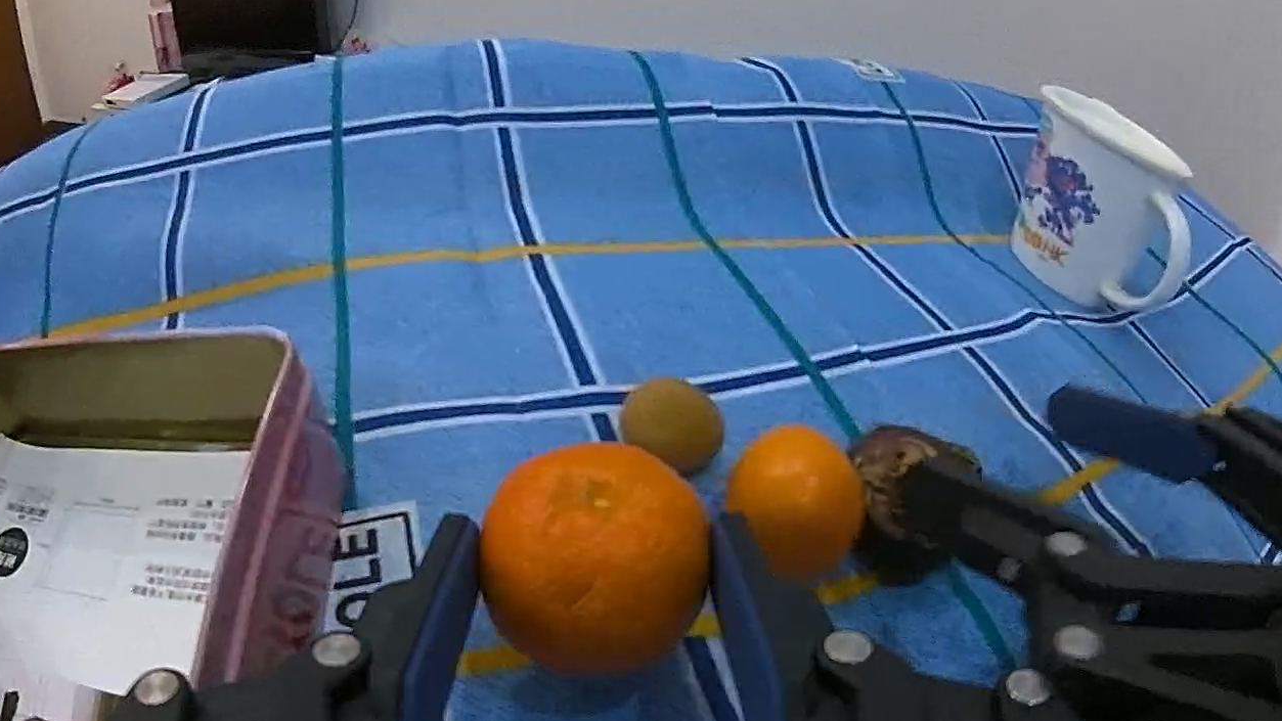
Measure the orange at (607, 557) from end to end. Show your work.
Real size ~ 4.2 cm
Edge pixels: (480, 557), (708, 557)
Apparent size = 708 - 480 = 228 px
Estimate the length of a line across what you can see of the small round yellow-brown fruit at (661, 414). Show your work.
Real size ~ 3.0 cm
Edge pixels: (627, 396), (720, 447)
Apparent size = sqrt((720 - 627)**2 + (447 - 396)**2) = 106 px
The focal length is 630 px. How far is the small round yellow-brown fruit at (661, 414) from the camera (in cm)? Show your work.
Depth = focal length * real size / apparent size = 630 * 3.0 / 106 = 17.8 cm
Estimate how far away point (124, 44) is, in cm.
187.7
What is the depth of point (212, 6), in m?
1.407
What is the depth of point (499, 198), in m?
0.264
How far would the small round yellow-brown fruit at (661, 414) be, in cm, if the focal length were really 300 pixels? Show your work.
Depth = focal length * real size / apparent size = 300 * 3.0 / 106 = 8.5 cm
